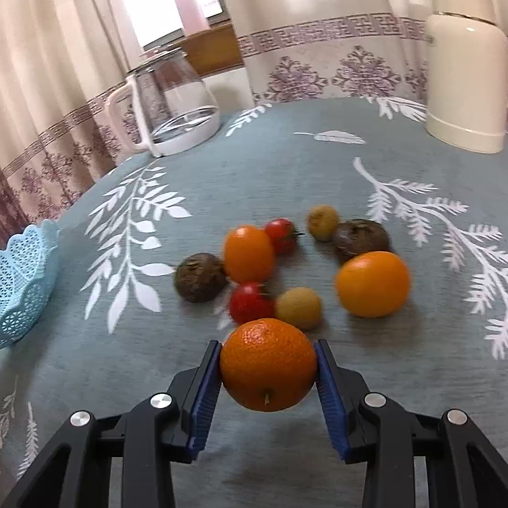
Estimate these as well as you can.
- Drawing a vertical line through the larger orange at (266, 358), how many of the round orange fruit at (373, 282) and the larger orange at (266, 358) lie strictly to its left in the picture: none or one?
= none
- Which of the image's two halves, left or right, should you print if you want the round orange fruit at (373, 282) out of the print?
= left
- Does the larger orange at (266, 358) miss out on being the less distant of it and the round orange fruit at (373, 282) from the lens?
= no
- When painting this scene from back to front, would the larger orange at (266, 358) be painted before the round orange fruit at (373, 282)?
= no
